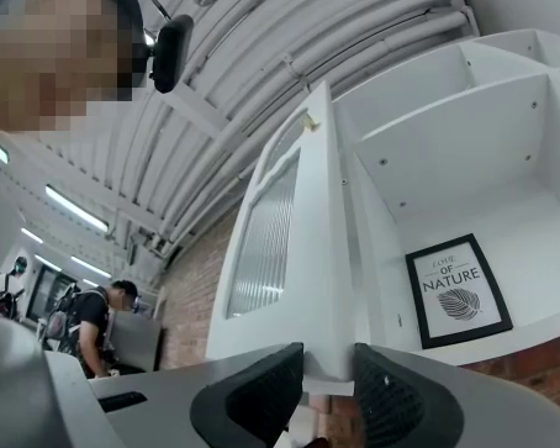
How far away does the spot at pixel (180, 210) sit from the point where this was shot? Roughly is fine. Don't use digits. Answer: Two hundred twenty-four centimetres.
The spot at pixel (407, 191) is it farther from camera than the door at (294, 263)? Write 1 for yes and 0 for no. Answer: 1
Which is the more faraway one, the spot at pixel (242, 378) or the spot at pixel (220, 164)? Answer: The spot at pixel (220, 164).
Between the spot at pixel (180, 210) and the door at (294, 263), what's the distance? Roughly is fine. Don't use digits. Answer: Two hundred forty-two centimetres.
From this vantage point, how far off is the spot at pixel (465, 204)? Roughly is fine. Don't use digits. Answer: Twenty-eight centimetres.
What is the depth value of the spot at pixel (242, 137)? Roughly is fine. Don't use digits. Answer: One hundred sixty-four centimetres.
